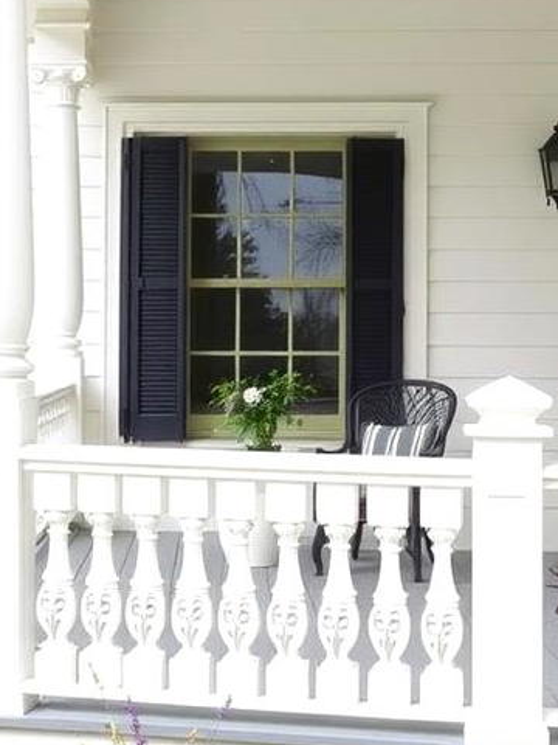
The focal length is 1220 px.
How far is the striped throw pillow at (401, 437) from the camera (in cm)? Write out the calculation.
Endpoints: (361, 439), (433, 439)
Actual size ≈ 30.1 cm
Apparent size = 433 − 361 = 72 px
Depth = focal length × actual size / apparent size = 1220 × 30.1 / 72 = 510.0 cm
